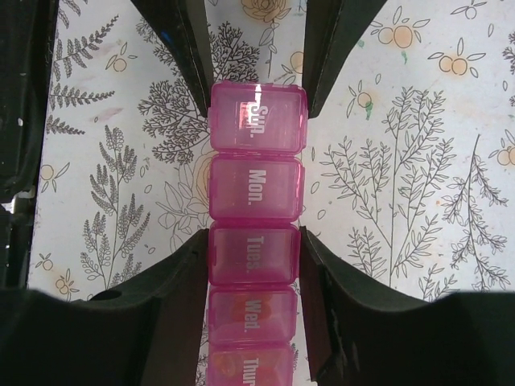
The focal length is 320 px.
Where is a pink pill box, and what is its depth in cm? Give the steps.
Location: (256, 118)
Endpoints: (208, 115), (306, 120)
Size in pixels = sqrt((306 - 208)^2 + (120 - 115)^2) = 98 px
Actual size ≈ 4.0 cm
Distance from the camera = focal length * actual size / size in pixels = 320 * 4.0 / 98 = 13.1 cm
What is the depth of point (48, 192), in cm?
17.6
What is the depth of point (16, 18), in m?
0.179
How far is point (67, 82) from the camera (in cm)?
17.6
